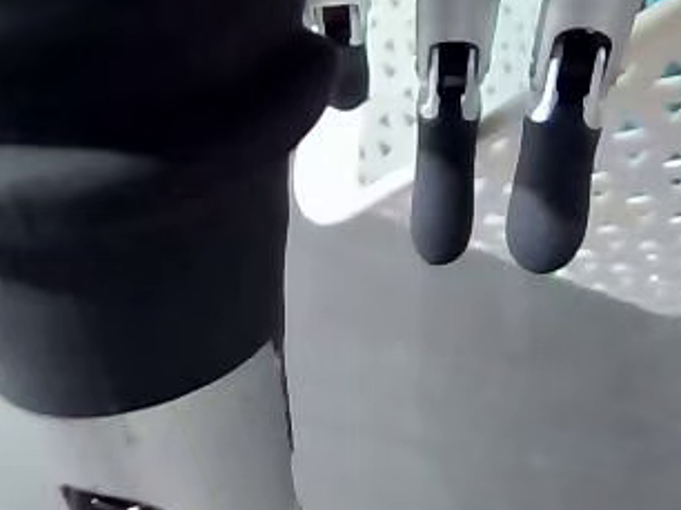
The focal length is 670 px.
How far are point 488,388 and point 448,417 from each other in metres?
0.042

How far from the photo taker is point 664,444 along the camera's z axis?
1.523ft

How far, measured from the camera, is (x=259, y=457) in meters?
0.074

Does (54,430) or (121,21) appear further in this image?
(54,430)

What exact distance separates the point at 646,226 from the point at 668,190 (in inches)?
0.96

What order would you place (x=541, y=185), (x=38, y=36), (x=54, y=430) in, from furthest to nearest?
(x=541, y=185)
(x=54, y=430)
(x=38, y=36)

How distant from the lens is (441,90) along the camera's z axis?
0.145m

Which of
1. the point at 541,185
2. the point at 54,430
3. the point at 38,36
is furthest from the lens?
the point at 541,185

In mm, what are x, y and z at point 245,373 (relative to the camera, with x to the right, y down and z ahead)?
(-10, 12, 70)

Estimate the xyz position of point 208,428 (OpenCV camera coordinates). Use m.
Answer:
(-0.013, 0.018, 0.069)

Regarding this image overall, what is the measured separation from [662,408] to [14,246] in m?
0.520

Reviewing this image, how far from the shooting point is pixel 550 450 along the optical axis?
0.389m

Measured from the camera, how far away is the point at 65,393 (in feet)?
0.206

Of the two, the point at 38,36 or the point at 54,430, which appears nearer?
the point at 38,36

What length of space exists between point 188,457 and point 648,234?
0.198 m

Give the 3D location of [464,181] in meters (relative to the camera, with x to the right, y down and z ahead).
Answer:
(0.027, -0.016, 0.147)

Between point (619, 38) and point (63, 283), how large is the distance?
106 mm

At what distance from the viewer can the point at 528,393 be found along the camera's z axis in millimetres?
402

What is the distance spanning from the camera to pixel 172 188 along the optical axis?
2.09 inches

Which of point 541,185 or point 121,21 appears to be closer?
point 121,21

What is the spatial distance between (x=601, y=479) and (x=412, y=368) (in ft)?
0.496

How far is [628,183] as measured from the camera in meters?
0.196

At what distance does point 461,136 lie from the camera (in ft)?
0.474
